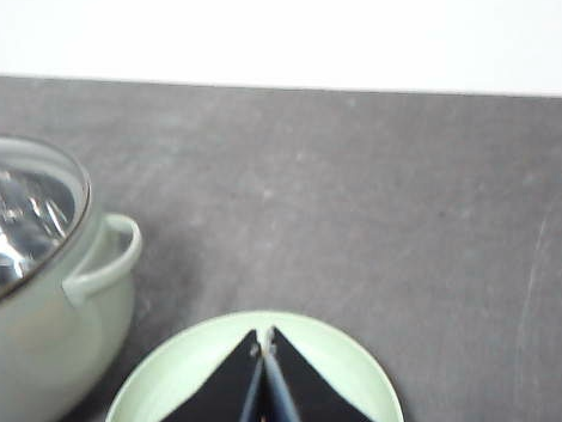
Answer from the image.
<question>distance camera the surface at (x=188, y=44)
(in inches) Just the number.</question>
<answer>32.3</answer>
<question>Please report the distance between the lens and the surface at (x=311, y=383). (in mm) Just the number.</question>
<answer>99</answer>
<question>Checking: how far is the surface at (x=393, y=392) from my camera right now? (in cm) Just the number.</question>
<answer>36.1</answer>
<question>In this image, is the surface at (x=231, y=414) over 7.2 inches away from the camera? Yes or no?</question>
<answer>no</answer>
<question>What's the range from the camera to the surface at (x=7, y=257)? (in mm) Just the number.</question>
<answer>456</answer>
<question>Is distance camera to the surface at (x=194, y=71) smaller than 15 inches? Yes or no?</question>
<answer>no</answer>
